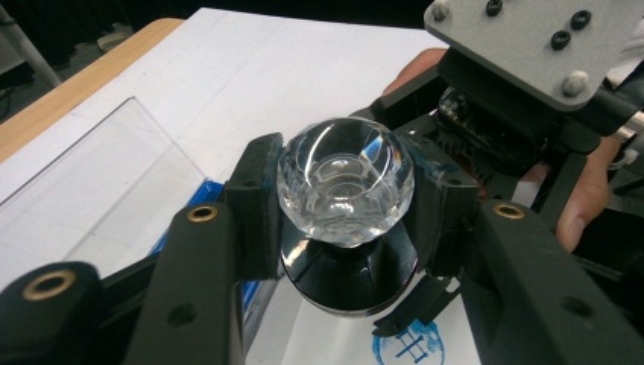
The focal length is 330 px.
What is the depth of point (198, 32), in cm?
48.6
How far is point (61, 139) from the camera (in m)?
0.34
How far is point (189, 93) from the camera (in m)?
0.39
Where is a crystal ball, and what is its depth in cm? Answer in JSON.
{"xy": [345, 166], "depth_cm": 9.1}
